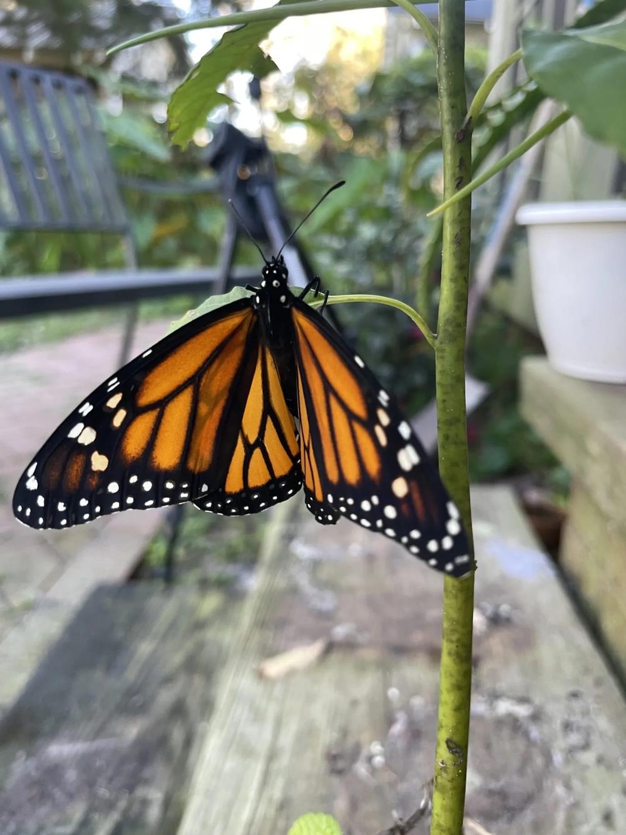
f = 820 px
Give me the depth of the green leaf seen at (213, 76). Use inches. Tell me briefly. 7.0 inches, roughly.
